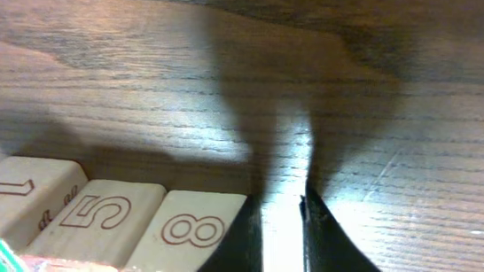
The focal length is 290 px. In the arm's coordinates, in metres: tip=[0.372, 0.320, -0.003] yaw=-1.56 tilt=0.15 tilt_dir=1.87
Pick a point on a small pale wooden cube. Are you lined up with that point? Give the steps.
Small pale wooden cube: at (37, 182)
Where the gripper would land: (275, 206)
Offset right in the image ~ -0.077 m
Offset up in the image ~ 0.010 m
Image right, in the arm's axes = (cos(yaw), sin(yaw)) = (cos(-1.56), sin(-1.56)) = (0.011, -1.000)
Image up, in the arm's axes = (-sin(yaw), cos(yaw)) = (1.000, 0.011)
Move = offset right * image right + offset up * image up = -0.077 * (0.011, -1.000) + 0.010 * (1.000, 0.011) = (0.009, 0.077) m
New position = tip + move = (0.372, 0.320) + (0.009, 0.077) = (0.381, 0.397) m
Distance to move = sqrt(0.009**2 + 0.077**2) = 0.078 m
Lined up (within 0.02 m)? 0.078 >= 0.02, so no
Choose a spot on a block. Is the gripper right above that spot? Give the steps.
Block: at (94, 232)
Where the gripper would land: (275, 206)
Offset right in the image ~ -0.052 m
Offset up in the image ~ 0.002 m
Image right, in the arm's axes = (cos(yaw), sin(yaw)) = (cos(-1.56), sin(-1.56)) = (0.011, -1.000)
Image up, in the arm's axes = (-sin(yaw), cos(yaw)) = (1.000, 0.011)
Move = offset right * image right + offset up * image up = -0.052 * (0.011, -1.000) + 0.002 * (1.000, 0.011) = (0.001, 0.052) m
New position = tip + move = (0.372, 0.320) + (0.001, 0.052) = (0.373, 0.372) m
Distance to move = sqrt(0.001**2 + 0.052**2) = 0.052 m
Lined up (within 0.02 m)? 0.052 >= 0.02, so no
